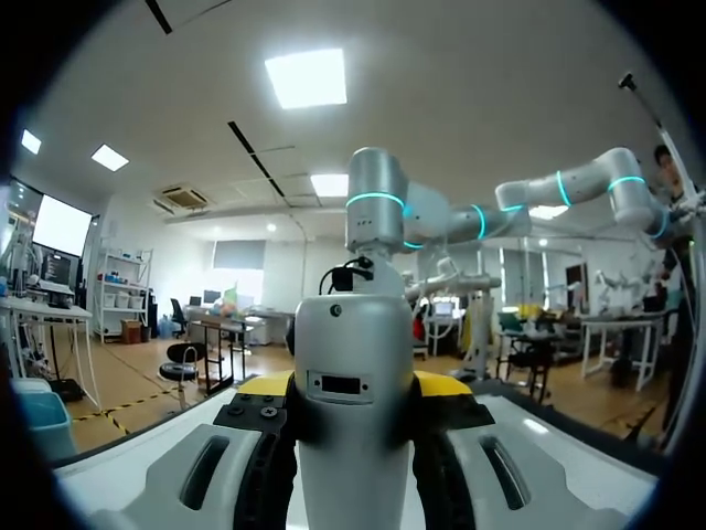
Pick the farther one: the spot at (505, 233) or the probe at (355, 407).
spot at (505, 233)
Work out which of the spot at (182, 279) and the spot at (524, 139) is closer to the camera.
spot at (524, 139)
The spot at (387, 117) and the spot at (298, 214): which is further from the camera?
spot at (298, 214)
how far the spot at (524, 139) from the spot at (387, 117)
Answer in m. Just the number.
1.50
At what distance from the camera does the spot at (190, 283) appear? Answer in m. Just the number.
4.58
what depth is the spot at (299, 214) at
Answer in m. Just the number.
3.86
